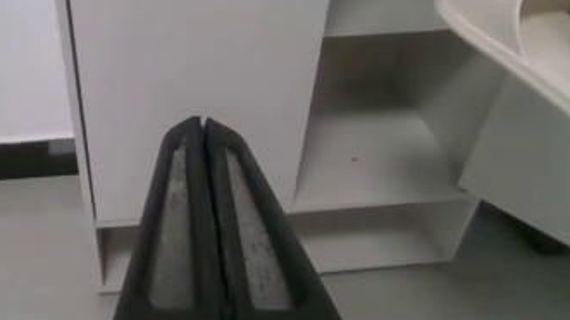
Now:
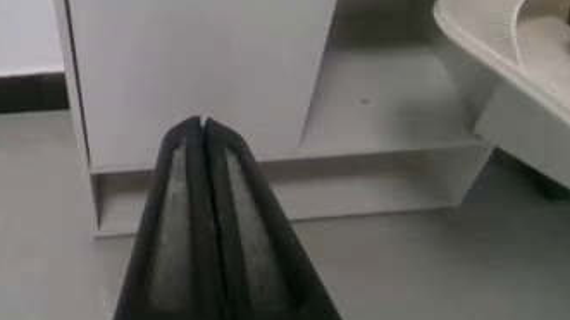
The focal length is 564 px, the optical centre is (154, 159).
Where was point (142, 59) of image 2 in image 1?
[143, 118]
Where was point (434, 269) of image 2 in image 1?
out of view
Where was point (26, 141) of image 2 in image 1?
[34, 204]
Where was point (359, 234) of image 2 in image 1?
[356, 289]
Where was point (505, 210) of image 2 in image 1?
[498, 264]
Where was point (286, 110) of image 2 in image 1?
[278, 166]
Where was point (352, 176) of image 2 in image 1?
[347, 233]
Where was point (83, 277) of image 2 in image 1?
out of view
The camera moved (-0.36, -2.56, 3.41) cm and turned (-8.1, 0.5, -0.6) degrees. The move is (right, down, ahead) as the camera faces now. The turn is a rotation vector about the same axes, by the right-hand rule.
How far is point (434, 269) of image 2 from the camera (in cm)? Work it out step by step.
Same point in image 1: out of view, so can't triangulate
Estimated depth ≈ 62.5 cm
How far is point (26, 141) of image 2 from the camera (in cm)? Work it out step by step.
Same point in image 1: (34, 204)
Lens distortion: small
With the camera's turn undone = (34, 204) rotated by (8.1, -0.5, 0.6) degrees = (29, 123)
Shift in y = 123 - 141 = -18 px
Pixels from centre = 123 - 159 = -36 px
Depth = (focal length · move down - pixels from centre · move ahead) / shift = (564 · (-2.56) - (-36) · 3.41) / (-18) = (-1443.84 - (-122.76)) / (-18) = -1321.08 / (-18) = 73.4 cm
